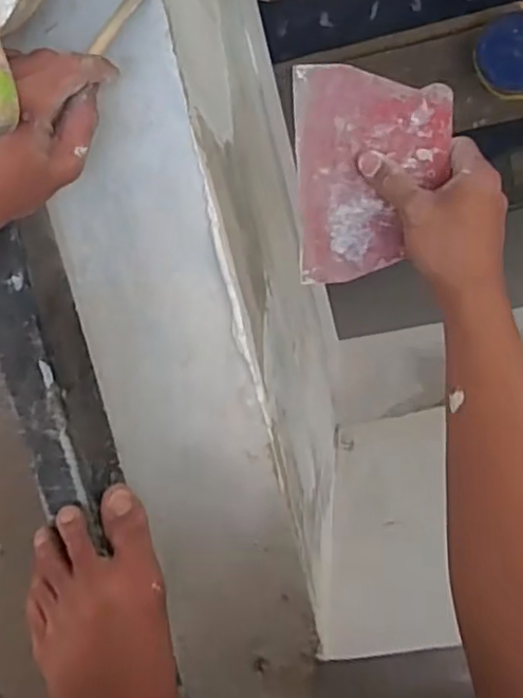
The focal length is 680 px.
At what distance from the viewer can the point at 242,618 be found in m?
0.624

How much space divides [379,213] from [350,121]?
0.077 meters

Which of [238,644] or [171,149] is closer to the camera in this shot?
[171,149]

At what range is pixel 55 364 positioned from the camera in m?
0.490

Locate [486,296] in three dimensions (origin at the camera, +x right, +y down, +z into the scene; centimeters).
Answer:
(15.0, -3.8, 45.1)

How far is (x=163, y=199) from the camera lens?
0.514 metres

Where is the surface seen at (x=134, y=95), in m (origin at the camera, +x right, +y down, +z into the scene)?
(-0.095, -0.190, 0.486)

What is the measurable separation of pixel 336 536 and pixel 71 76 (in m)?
0.551

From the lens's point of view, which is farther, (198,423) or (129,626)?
(198,423)

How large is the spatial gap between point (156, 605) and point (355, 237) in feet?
0.973

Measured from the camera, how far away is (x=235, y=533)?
0.601 m

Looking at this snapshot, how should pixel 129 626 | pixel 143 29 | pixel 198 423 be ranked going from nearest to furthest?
pixel 143 29 < pixel 129 626 < pixel 198 423

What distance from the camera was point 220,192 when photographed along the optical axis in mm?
536

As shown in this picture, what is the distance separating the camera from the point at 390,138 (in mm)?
505

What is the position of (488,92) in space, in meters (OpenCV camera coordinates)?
(0.873, -0.985, 2.435)

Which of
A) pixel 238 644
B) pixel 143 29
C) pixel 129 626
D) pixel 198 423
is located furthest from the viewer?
pixel 238 644

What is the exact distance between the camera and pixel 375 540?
774mm

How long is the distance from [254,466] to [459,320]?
210 millimetres

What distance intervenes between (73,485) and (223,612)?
18.8 cm

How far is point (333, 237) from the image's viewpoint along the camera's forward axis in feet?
1.770

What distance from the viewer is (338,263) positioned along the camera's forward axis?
54.9 cm

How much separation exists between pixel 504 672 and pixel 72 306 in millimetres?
357
